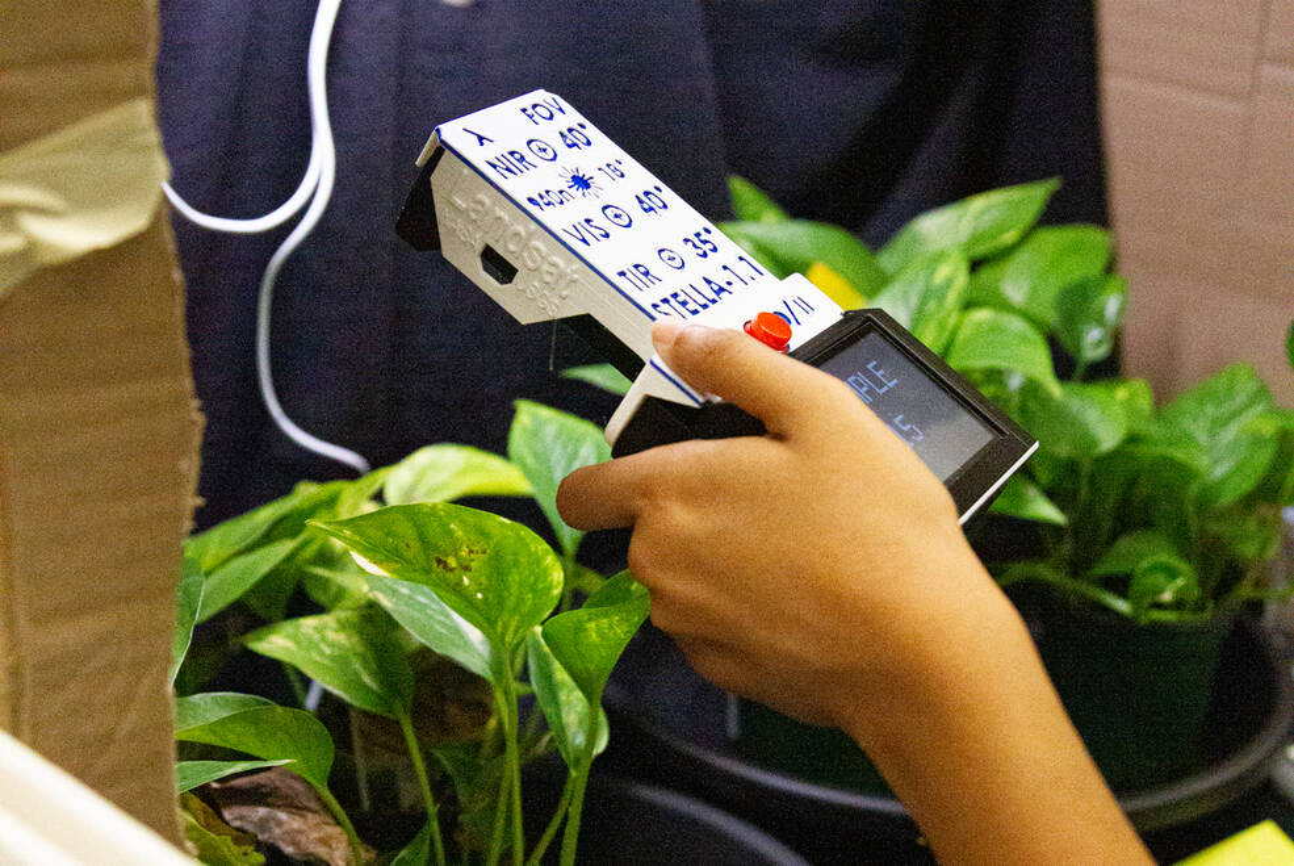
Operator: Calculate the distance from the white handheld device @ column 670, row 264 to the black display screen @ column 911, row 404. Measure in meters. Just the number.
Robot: 0.085
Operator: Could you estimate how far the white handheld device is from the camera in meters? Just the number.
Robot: 0.480
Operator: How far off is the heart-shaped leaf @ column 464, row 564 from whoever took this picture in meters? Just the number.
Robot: 0.473
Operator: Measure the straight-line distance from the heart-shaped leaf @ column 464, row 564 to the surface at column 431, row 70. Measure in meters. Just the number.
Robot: 0.308
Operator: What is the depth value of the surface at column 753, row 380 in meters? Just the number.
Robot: 0.455
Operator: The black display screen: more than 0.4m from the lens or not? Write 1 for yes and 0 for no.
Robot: 1
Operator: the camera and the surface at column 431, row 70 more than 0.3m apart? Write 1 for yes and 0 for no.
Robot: 1
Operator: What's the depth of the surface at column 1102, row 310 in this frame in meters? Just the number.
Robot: 0.752
